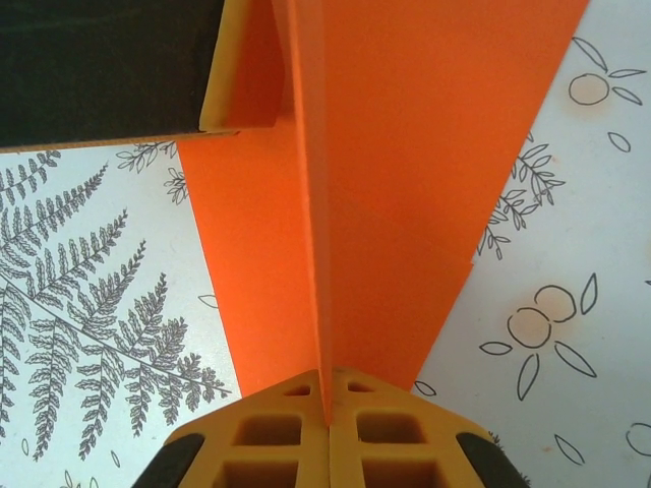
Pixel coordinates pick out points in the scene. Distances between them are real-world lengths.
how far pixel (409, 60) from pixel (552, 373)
Straight line: 3.3 inches.

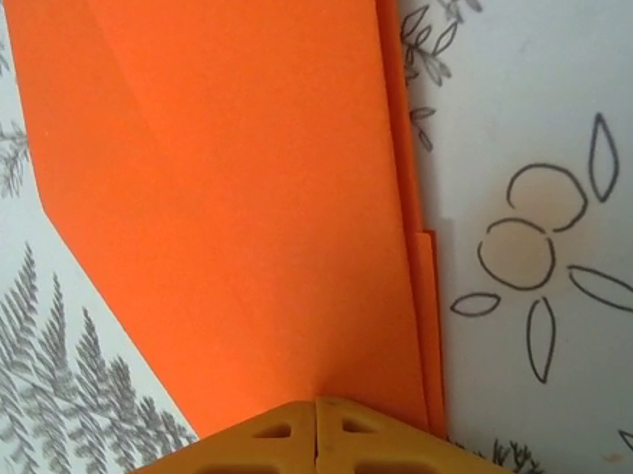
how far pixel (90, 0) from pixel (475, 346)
Straight line: 3.6 inches.

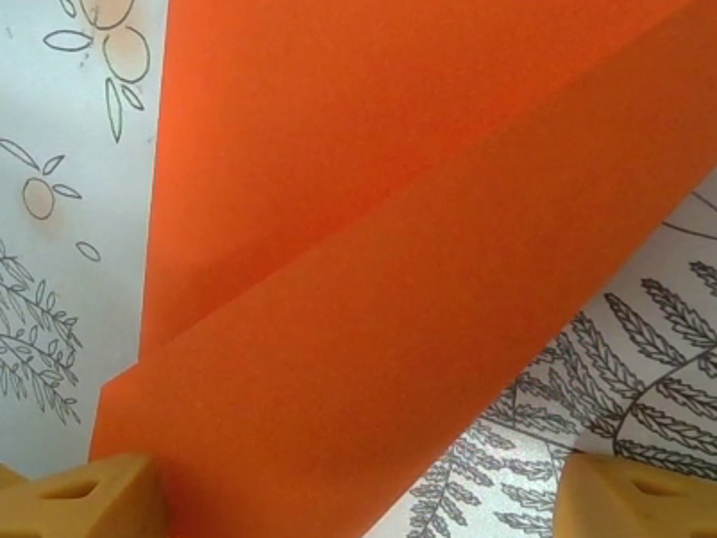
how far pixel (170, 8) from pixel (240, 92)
Straight line: 0.7 inches.

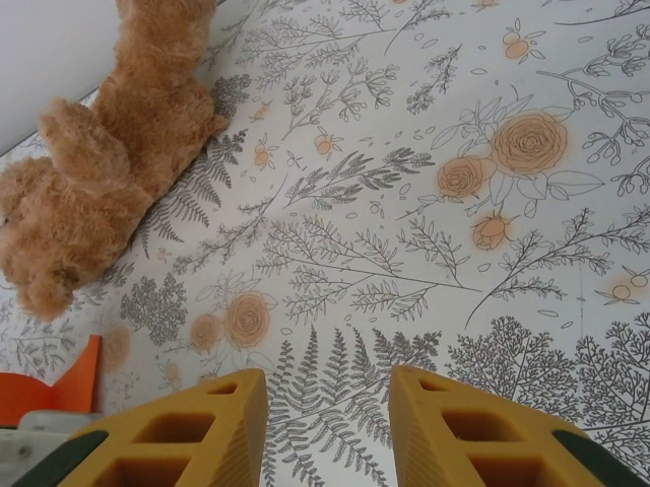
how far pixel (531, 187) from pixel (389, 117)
Straight line: 4.2 inches.

